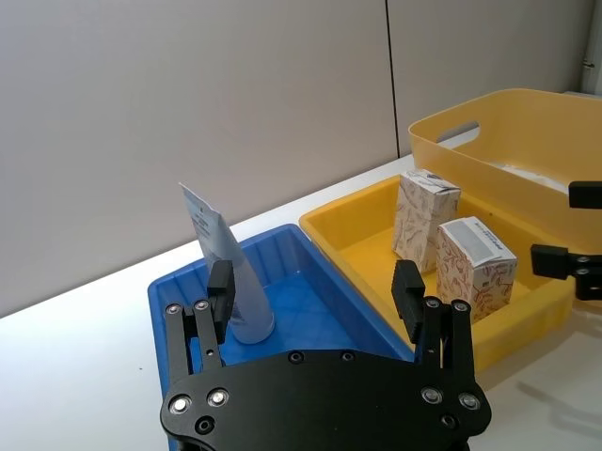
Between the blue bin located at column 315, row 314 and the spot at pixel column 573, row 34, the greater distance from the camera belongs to the spot at pixel column 573, row 34.
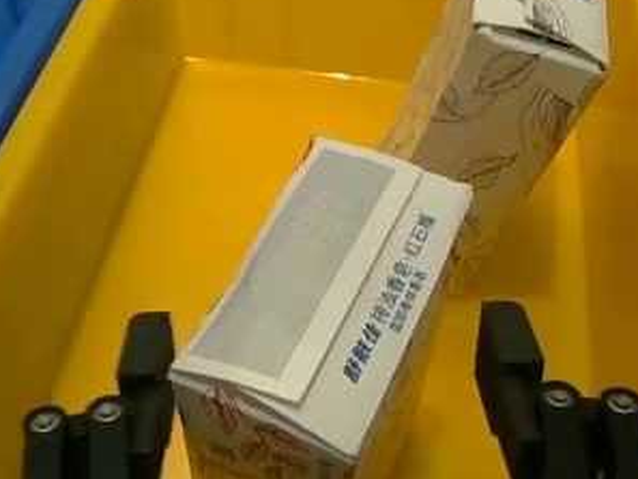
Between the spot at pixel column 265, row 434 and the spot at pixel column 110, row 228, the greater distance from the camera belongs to the spot at pixel column 110, row 228.
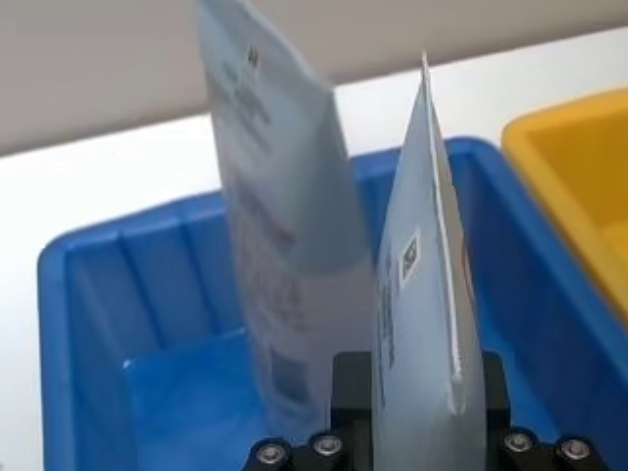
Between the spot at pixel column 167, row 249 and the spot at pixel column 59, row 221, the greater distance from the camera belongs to the spot at pixel column 59, row 221.
